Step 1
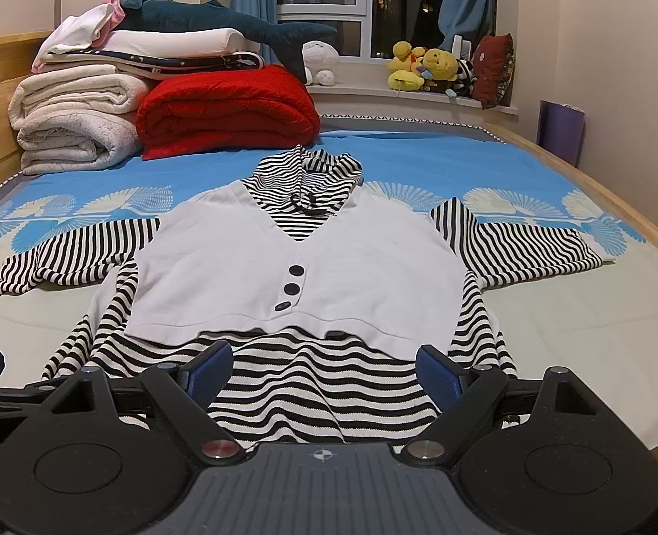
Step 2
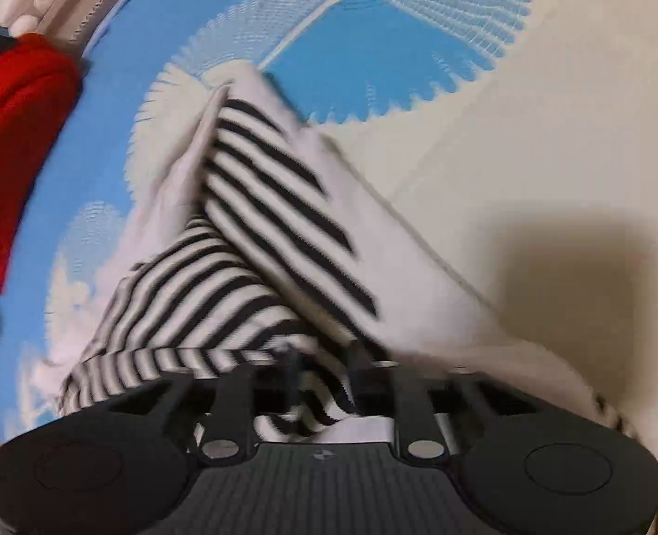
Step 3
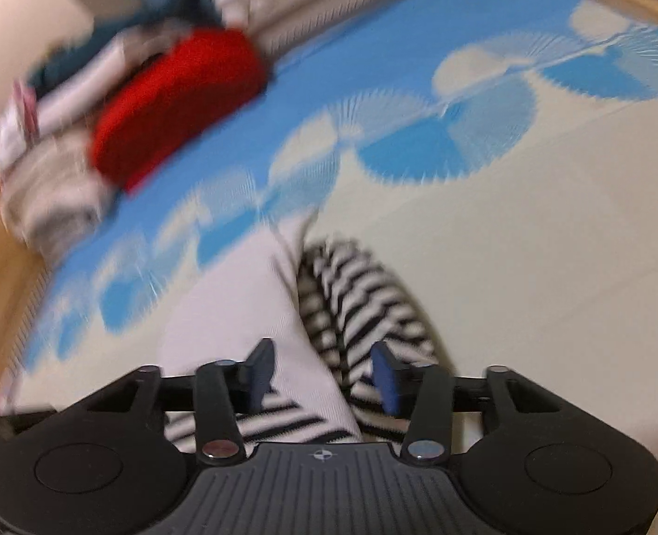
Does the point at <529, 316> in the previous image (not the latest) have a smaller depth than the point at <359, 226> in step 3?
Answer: Yes
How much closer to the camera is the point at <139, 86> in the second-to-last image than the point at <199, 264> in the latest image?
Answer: 153 mm
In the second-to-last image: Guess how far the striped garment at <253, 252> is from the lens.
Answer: 209 mm
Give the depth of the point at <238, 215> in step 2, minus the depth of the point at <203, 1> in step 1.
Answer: -930 mm
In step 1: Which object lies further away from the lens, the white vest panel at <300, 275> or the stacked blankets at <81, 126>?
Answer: The stacked blankets
